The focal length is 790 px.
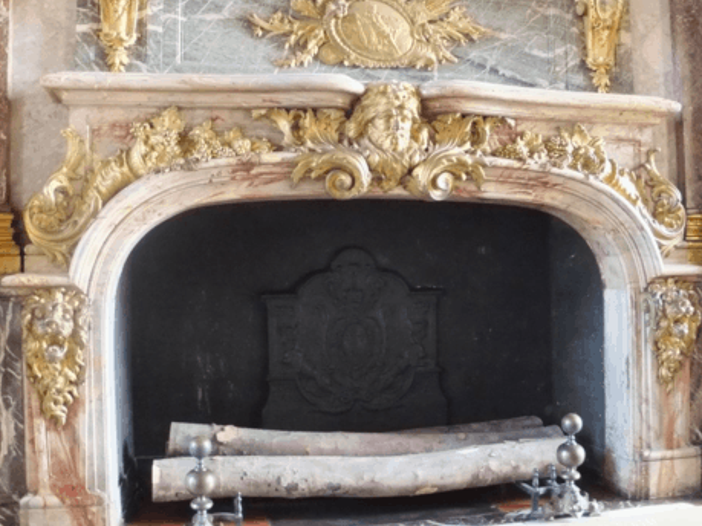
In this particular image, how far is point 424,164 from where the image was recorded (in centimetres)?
353

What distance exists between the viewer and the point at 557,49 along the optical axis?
3.83 m

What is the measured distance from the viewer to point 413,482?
368 cm

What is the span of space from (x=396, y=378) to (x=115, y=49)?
7.58ft

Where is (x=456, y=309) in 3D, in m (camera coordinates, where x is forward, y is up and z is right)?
(4.64, -0.28, 0.63)

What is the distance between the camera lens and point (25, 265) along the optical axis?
3345 millimetres

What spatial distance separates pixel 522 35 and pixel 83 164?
2125mm

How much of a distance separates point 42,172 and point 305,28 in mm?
1315

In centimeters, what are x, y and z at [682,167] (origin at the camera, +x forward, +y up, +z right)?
(393, 48, 167)

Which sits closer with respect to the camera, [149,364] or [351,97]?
[351,97]

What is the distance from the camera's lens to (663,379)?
3.79 meters

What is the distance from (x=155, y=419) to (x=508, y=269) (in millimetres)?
2216

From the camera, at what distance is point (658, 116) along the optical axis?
12.3 ft

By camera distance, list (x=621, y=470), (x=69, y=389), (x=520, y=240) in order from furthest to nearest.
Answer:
1. (x=520, y=240)
2. (x=621, y=470)
3. (x=69, y=389)

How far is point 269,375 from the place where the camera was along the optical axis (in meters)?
4.38

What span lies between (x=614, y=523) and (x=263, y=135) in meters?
2.13

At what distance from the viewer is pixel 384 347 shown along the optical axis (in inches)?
177

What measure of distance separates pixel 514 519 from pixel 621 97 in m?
2.02

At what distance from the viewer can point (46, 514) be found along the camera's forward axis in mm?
3264

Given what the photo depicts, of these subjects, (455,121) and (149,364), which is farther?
(149,364)

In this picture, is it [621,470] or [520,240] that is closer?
[621,470]

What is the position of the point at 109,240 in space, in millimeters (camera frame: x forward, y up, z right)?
(3351, 94, -1021)

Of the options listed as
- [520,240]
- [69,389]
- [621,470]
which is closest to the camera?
[69,389]
